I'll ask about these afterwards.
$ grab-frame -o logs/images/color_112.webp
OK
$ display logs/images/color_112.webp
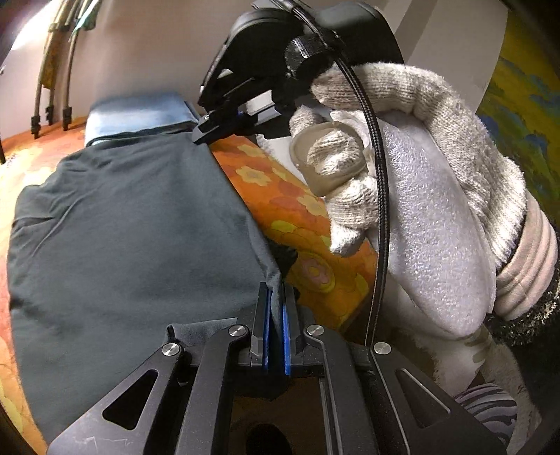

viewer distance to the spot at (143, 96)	39.4 cm
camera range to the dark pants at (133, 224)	16.2 cm
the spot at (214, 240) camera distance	16.0 cm
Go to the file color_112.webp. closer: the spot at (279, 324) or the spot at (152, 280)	The spot at (279, 324)
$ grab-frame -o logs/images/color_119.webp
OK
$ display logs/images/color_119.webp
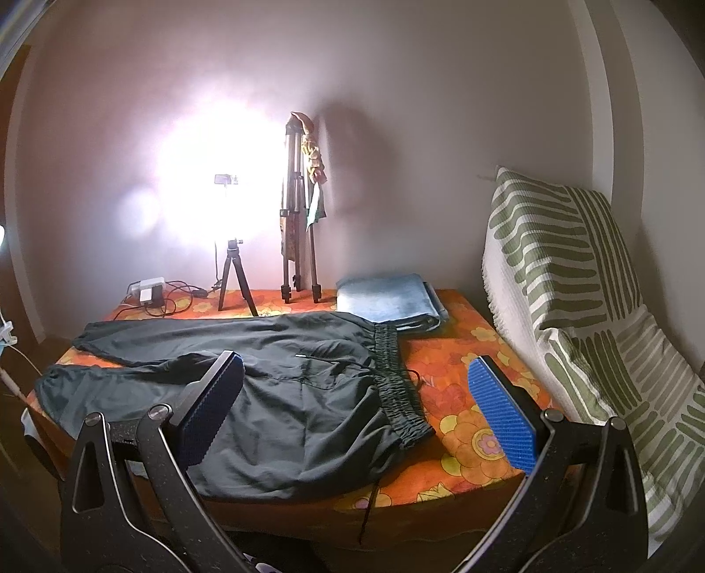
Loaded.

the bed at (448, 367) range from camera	46.9 cm
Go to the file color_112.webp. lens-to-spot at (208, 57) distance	43.7 cm
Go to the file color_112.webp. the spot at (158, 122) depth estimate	32.6 cm
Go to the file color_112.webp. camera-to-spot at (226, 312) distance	12.4 cm
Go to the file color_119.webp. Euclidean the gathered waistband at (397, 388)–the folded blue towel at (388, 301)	31.5 cm
